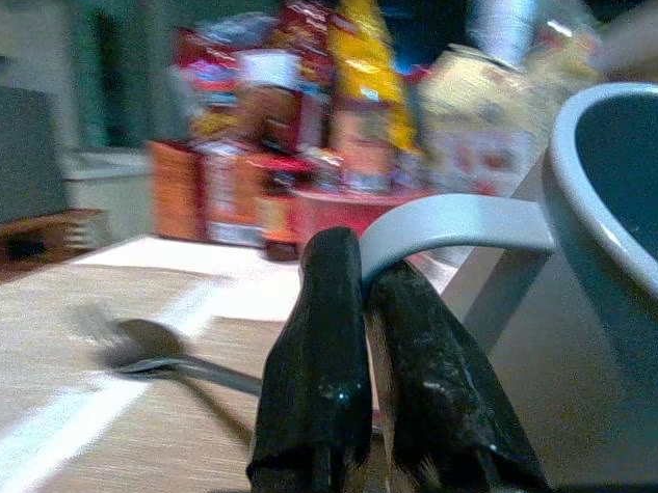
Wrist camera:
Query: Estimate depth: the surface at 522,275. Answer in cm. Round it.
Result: 9 centimetres
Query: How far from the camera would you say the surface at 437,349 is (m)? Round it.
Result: 0.06 metres
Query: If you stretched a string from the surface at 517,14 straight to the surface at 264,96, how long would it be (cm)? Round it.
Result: 36 centimetres
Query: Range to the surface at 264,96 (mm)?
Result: 454 millimetres
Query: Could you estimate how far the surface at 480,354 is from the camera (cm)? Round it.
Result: 7 centimetres
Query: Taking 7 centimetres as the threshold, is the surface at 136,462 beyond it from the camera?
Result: yes
